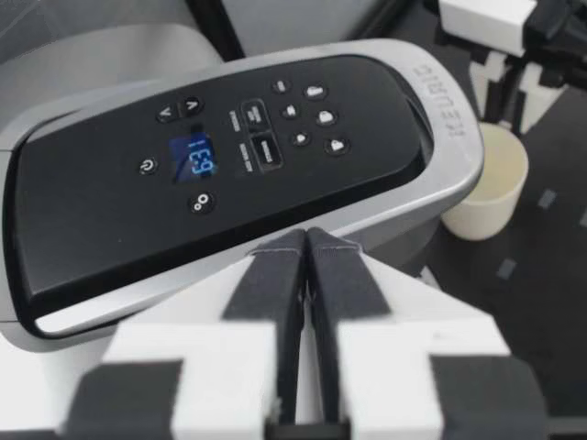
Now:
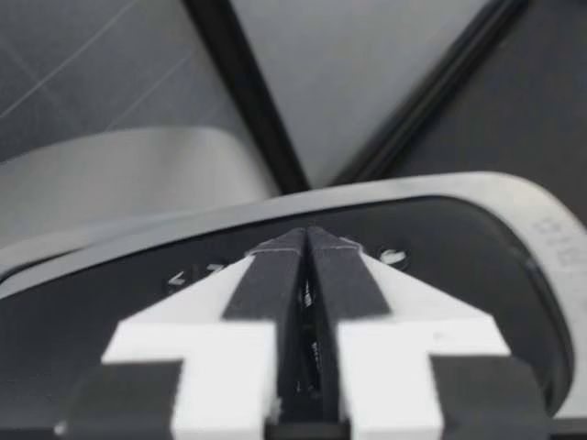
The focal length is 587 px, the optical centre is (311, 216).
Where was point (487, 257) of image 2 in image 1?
[380, 89]
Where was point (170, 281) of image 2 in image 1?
[159, 117]
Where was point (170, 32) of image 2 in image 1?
out of view
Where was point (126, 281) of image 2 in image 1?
[126, 120]
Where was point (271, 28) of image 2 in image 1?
out of view
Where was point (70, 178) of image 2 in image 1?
[72, 62]
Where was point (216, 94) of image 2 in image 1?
[178, 16]
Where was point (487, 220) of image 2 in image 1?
[381, 68]
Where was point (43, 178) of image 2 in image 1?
[51, 64]
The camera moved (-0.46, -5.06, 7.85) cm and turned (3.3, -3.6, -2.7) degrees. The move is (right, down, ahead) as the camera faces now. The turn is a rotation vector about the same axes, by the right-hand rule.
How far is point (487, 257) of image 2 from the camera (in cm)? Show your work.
Match in image 1: (380, 89)
Lens distortion: small
Without the rotation = (380, 89) rotated by (-3.3, 3.6, 2.7) degrees = (422, 127)
Shift in y = 127 - 257 = -130 px
Pixels from centre = 127 - 216 = -89 px
Depth = (focal length * move down - pixels from centre * move ahead) / shift = (587 * (-5.06) - (-89) * 7.85) / (-130) = (-2970.22 - (-698.65)) / (-130) = -2271.57 / (-130) = 17.5 cm
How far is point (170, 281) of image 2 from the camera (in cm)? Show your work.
Match in image 1: (159, 117)
Lens distortion: small
Without the rotation = (159, 117) rotated by (-3.3, 3.6, 2.7) degrees = (203, 147)
Shift in y = 147 - 281 = -134 px
Pixels from centre = 147 - 216 = -69 px
Depth = (focal length * move down - pixels from centre * move ahead) / shift = (587 * (-5.06) - (-69) * 7.85) / (-134) = (-2970.22 - (-541.65)) / (-134) = -2428.57 / (-134) = 18.1 cm
